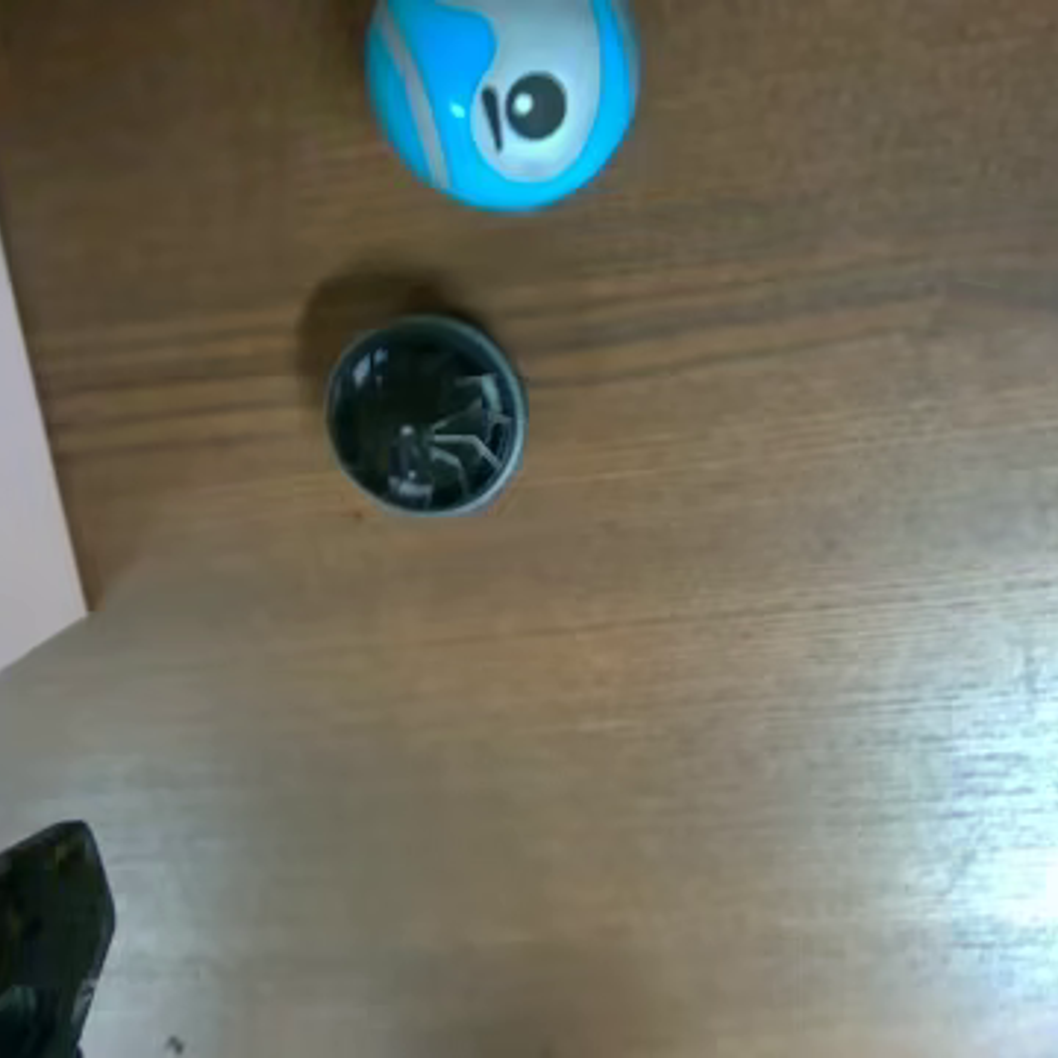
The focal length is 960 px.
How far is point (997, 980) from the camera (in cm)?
30.7
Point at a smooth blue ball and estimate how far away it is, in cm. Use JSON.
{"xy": [501, 74], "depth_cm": 18.8}
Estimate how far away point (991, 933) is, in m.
0.30
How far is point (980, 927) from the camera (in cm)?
30.2
